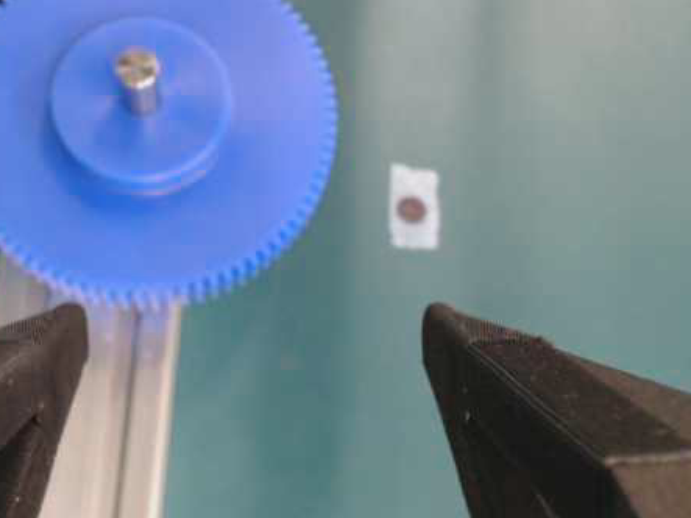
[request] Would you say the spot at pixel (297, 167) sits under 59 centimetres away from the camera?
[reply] Yes.
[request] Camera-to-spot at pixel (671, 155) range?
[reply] 38.9 centimetres.
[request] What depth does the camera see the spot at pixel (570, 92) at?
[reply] 39.3 centimetres.
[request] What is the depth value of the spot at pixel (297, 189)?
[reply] 30.8 centimetres.
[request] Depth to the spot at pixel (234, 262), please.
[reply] 29.8 centimetres.
